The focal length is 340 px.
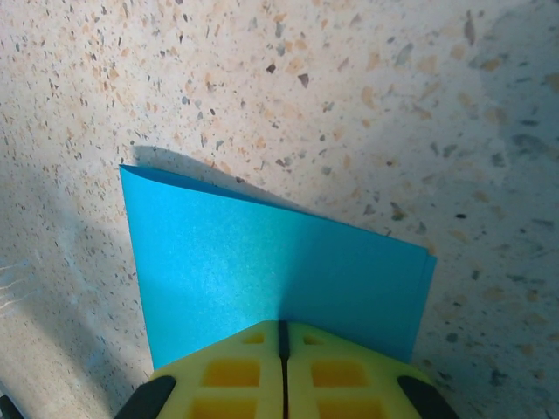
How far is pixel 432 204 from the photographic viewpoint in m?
0.061

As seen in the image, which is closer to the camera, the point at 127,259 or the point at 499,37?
the point at 499,37

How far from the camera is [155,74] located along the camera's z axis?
94 millimetres

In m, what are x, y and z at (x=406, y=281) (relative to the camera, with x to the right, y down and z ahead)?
(0.025, 0.014, 0.067)

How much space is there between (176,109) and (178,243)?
39 millimetres

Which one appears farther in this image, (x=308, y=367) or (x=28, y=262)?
(x=28, y=262)

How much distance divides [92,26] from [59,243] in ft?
0.391

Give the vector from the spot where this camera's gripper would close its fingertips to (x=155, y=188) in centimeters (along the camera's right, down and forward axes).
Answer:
(-3.9, -4.2, 0.9)

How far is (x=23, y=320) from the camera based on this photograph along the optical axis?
28.4 centimetres

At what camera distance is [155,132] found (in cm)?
10.2

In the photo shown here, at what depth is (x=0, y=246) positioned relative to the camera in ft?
0.834

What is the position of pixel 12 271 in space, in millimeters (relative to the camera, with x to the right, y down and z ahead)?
(-202, 44, 255)

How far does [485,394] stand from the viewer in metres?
0.065

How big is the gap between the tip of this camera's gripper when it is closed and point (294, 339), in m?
0.016

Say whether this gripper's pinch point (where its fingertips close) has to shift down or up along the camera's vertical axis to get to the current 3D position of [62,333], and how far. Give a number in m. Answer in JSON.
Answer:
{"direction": "down", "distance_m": 0.046}

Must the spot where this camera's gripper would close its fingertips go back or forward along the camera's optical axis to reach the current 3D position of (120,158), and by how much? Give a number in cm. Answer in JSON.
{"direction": "forward", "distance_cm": 2.4}

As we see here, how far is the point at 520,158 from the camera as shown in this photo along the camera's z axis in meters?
0.051

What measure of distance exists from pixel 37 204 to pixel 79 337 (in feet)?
0.276

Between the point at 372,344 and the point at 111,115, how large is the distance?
4.16 inches

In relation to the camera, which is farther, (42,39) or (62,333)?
(62,333)

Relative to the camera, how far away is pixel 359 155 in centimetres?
6.6

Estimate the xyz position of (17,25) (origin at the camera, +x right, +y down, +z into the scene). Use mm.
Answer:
(-103, -74, 133)

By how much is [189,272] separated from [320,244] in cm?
4.9

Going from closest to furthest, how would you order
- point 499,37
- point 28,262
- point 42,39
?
1. point 499,37
2. point 42,39
3. point 28,262

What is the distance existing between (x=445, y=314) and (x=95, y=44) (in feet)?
0.403

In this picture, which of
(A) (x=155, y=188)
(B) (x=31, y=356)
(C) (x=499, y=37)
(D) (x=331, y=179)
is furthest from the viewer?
(B) (x=31, y=356)

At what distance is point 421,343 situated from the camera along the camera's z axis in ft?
0.231
